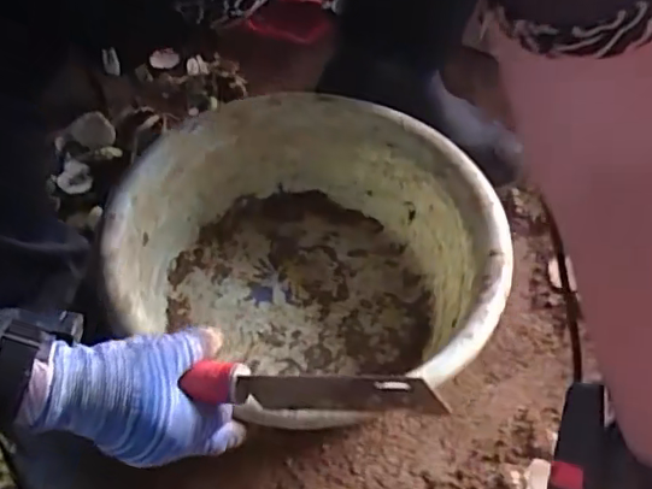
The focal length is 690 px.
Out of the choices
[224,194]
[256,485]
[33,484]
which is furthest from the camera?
[224,194]

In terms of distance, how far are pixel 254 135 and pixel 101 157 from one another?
17.1cm

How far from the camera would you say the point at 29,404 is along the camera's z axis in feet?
1.299

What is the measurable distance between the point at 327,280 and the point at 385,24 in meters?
0.276

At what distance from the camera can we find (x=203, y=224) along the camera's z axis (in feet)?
2.360

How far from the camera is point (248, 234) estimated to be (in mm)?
718

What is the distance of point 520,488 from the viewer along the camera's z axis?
596 millimetres

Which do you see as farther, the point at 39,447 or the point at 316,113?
the point at 316,113

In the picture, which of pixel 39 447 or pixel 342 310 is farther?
pixel 342 310

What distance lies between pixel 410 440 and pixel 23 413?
34.2cm

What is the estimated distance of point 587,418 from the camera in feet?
1.185

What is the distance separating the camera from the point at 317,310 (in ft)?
2.208

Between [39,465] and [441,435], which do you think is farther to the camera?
[441,435]

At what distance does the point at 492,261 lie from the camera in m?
0.578

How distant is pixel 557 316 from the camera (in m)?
0.704

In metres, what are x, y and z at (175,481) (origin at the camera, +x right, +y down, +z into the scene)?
(-0.124, 0.194, 0.559)

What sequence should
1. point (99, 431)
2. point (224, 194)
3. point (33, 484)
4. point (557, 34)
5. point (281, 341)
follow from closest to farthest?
1. point (557, 34)
2. point (99, 431)
3. point (33, 484)
4. point (281, 341)
5. point (224, 194)

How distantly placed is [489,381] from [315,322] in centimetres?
17.4

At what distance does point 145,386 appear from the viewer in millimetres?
418

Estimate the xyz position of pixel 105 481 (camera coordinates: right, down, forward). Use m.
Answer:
(-0.172, 0.185, 0.530)

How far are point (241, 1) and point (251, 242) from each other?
1.173 ft

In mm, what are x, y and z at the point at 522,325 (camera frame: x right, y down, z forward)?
(196, 81, 697)

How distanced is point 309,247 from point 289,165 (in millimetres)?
89
